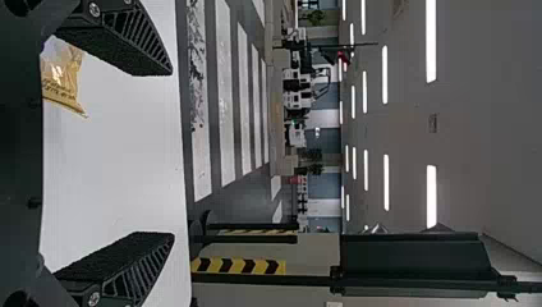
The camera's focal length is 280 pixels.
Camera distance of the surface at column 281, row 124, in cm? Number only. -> 760.8
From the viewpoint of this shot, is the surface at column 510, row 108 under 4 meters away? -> yes
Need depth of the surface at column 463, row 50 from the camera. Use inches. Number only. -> 119.2
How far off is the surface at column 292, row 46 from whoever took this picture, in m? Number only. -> 8.078
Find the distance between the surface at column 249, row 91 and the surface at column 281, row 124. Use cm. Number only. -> 298.5
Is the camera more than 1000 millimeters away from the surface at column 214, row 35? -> yes
